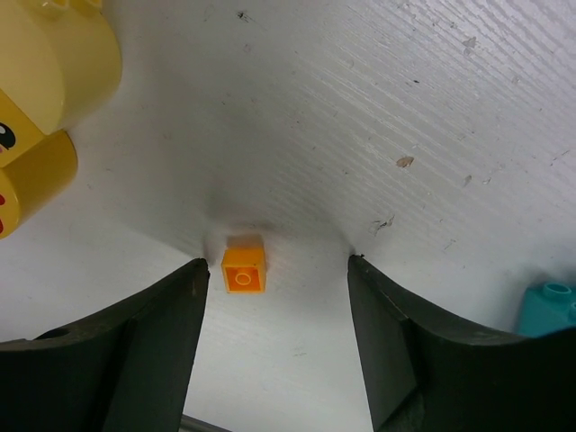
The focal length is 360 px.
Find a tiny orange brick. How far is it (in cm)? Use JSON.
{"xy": [244, 266], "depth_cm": 14.3}
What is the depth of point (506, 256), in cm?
14.6
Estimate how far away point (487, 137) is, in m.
0.119
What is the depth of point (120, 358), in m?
0.072
